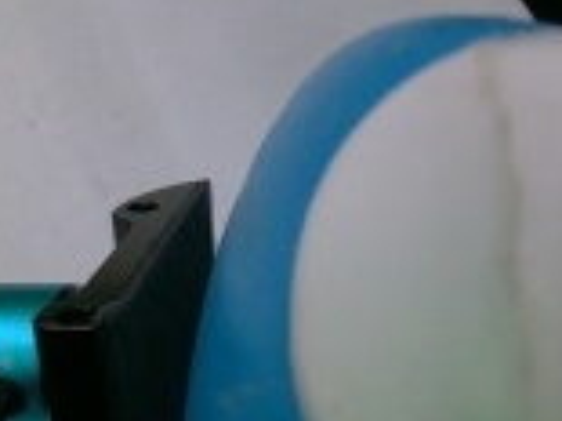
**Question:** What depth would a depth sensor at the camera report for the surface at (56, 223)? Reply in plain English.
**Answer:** Looks like 24.6 centimetres.

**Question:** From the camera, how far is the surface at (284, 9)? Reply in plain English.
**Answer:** The surface at (284, 9) sits about 27.3 centimetres away.

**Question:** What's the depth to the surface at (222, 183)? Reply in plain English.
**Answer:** Around 24.8 centimetres.

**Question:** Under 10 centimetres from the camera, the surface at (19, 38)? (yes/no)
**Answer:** No.

